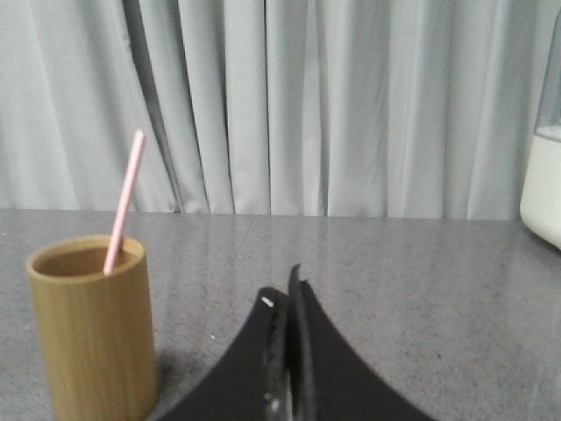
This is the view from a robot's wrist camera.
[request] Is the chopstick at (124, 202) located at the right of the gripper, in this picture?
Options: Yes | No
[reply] No
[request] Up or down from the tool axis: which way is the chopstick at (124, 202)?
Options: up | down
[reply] down
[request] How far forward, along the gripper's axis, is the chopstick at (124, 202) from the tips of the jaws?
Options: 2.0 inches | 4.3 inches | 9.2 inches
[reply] 9.2 inches
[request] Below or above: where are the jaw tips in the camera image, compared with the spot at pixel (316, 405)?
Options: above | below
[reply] above
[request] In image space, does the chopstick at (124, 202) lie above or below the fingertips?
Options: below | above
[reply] above
